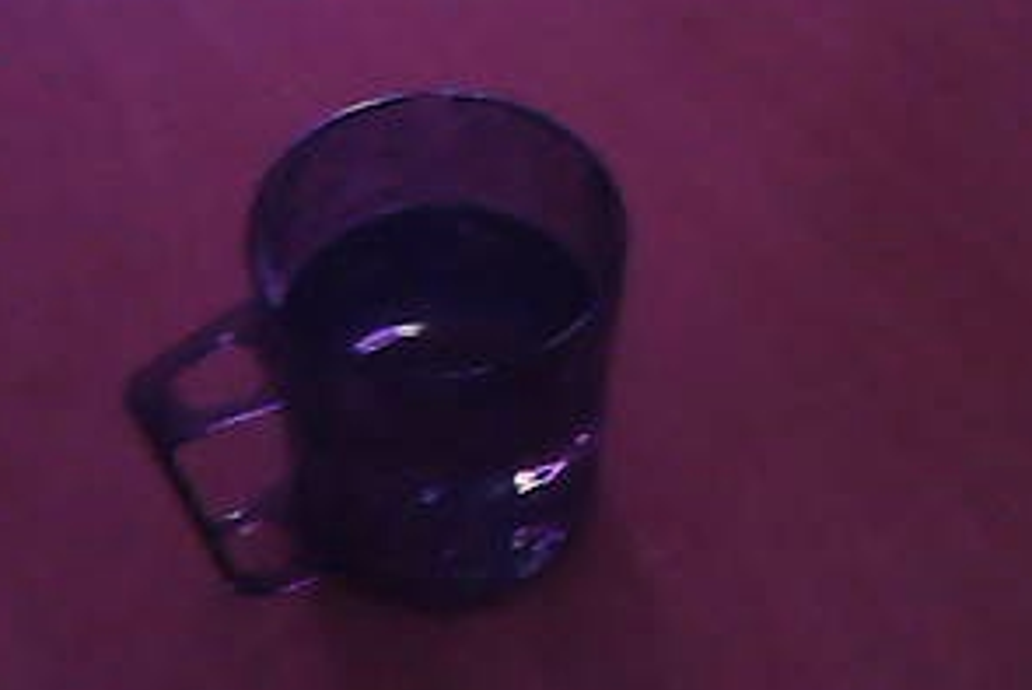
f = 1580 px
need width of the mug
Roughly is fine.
About 84 mm, judging by the image.
